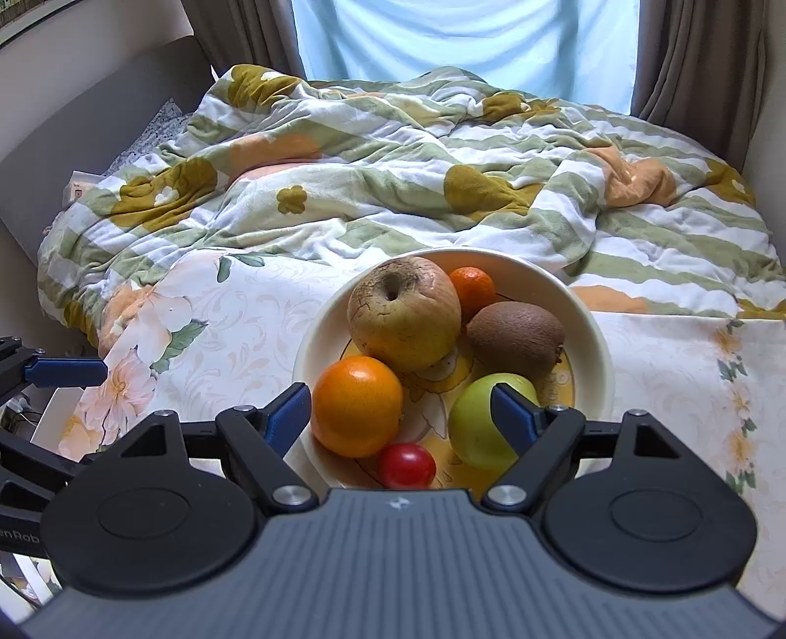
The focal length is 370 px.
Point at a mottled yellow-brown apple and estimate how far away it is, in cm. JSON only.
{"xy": [404, 315], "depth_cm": 20.0}
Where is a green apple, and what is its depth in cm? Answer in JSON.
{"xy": [474, 423], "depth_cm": 17.3}
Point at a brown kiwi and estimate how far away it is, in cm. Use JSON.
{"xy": [516, 337], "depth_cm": 20.5}
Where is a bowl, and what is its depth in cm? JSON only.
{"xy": [597, 339], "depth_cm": 20.5}
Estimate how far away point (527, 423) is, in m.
0.099
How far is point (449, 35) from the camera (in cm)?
106.5
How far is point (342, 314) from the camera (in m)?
0.255
